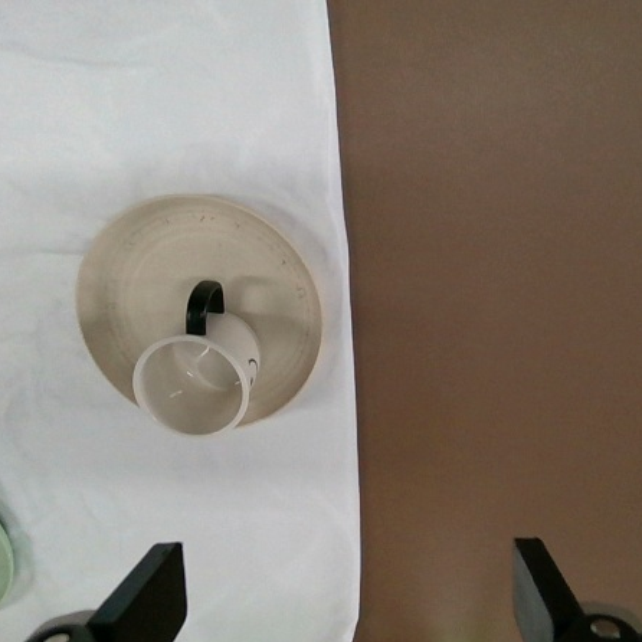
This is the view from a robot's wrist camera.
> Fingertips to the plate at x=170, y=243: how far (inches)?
16.6 inches.
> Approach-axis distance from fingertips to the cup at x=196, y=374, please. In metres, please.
0.388 metres.
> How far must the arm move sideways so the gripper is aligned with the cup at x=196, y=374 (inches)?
Left 6.8 inches.
